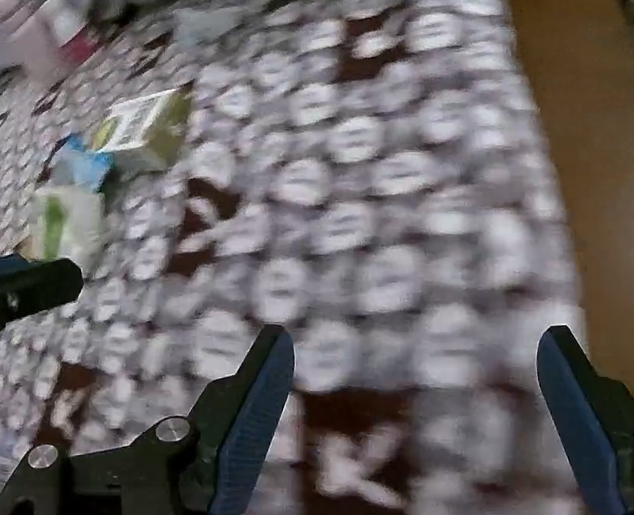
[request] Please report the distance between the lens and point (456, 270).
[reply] Looks like 157 millimetres.
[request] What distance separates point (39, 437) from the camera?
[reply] Approximately 232 millimetres.
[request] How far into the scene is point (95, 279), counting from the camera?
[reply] Looks like 285 millimetres.
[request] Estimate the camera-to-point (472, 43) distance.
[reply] The camera is 209 millimetres from point (472, 43).
